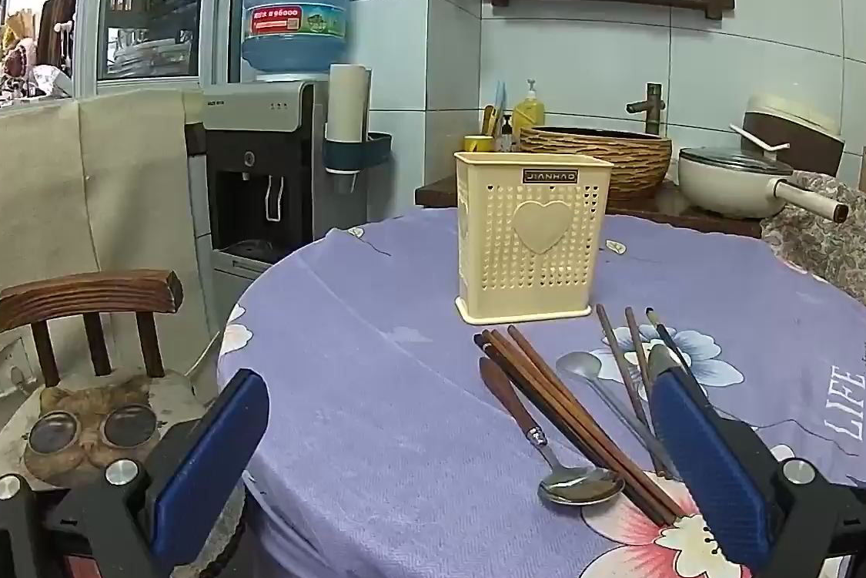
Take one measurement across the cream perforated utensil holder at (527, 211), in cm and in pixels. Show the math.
Actual span ≈ 13.5 cm
Edges: (459, 238), (599, 238)
Apparent span = 599 - 459 = 140 px
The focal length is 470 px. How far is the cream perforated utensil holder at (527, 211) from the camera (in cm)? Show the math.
Distance from the camera = focal length · actual span / apparent span = 470 · 13.5 / 140 = 45.3 cm
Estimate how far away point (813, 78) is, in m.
1.087
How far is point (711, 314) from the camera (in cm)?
45.4
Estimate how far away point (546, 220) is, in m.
0.426
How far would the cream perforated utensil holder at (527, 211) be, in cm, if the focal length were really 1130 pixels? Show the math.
Distance from the camera = focal length · actual span / apparent span = 1130 · 13.5 / 140 = 109.0 cm
